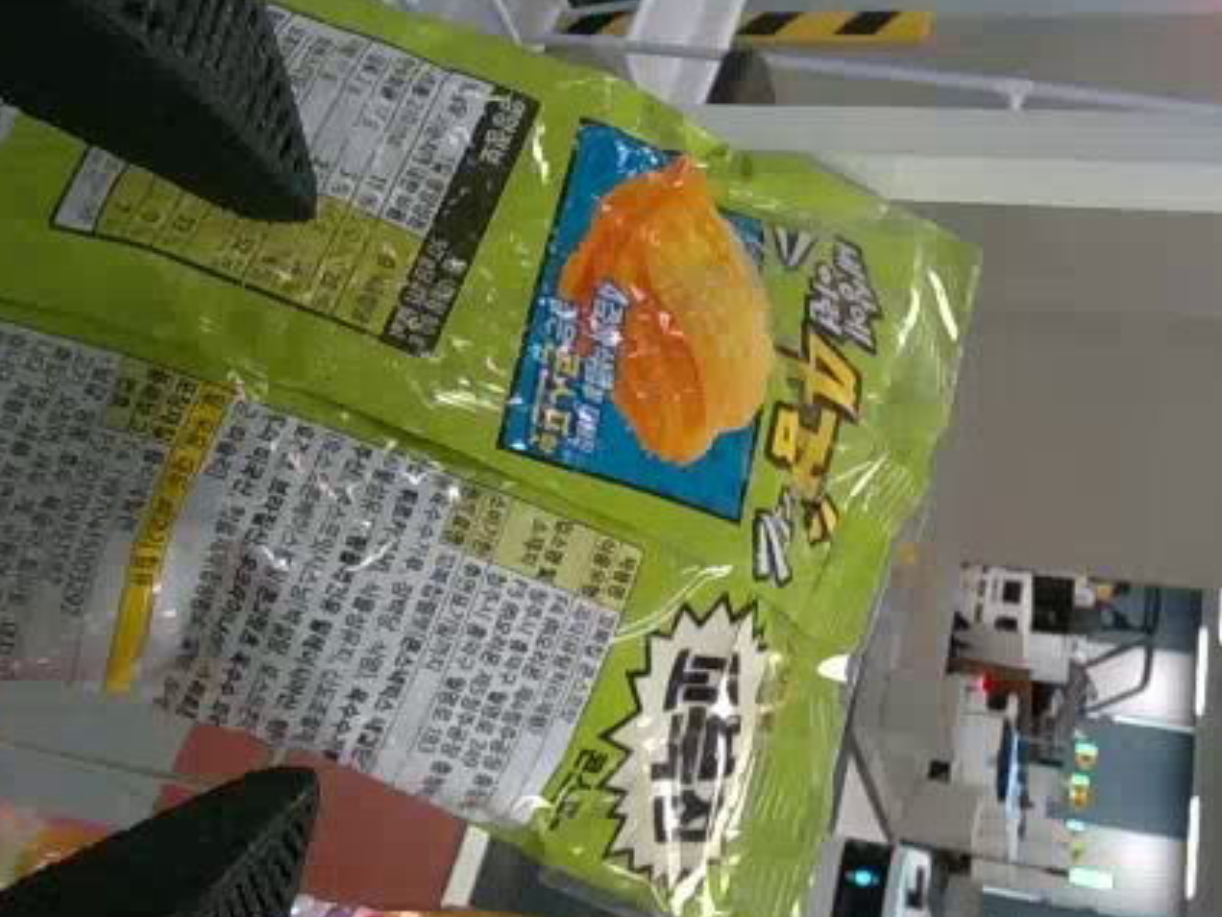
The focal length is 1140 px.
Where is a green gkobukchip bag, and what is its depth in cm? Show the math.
Pixel: (494, 483)
Edge pixels: (236, 729), (499, 45)
Size in pixels = √((499 − 236)² + (729 − 45)²) = 733 px
Actual size ≈ 13.3 cm
Depth = focal length × actual size ÷ size in pixels = 1140 × 13.3 ÷ 733 = 20.7 cm
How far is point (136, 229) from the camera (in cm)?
18.8
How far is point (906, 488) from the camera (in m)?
0.252
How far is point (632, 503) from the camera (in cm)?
20.6
